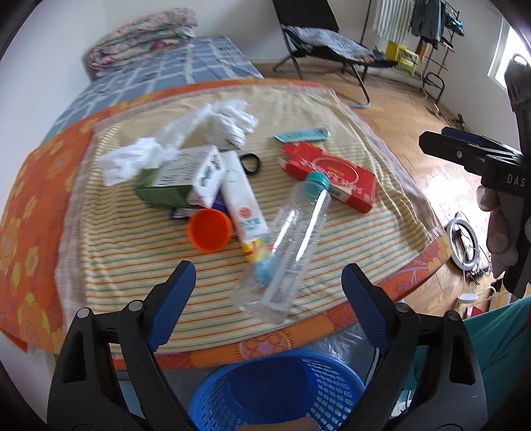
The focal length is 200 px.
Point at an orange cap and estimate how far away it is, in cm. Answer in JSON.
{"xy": [209, 229], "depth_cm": 21.0}
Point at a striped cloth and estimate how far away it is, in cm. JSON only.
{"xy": [131, 247], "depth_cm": 21.0}
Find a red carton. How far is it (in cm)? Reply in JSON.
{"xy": [352, 184], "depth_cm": 26.9}
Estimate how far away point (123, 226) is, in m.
0.223
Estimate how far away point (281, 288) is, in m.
0.206
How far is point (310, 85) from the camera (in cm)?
55.3
